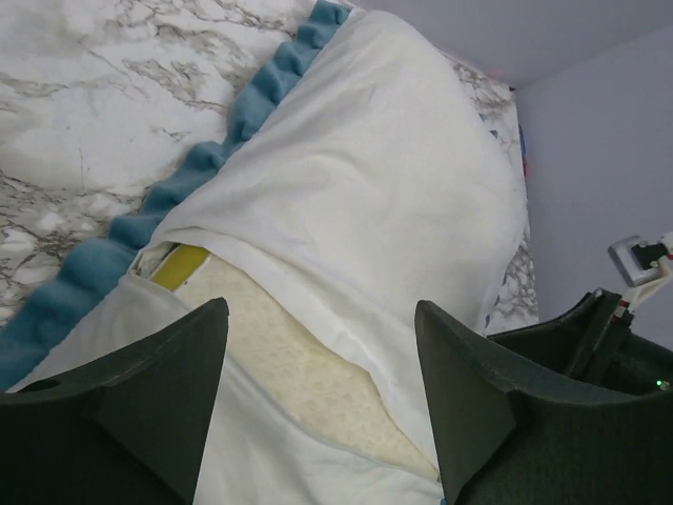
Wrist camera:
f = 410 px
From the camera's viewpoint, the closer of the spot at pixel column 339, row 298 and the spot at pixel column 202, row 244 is the spot at pixel column 202, row 244.
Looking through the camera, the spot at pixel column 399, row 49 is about 42.3 centimetres away.
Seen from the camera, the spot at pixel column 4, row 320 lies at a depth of 27.5 centimetres.
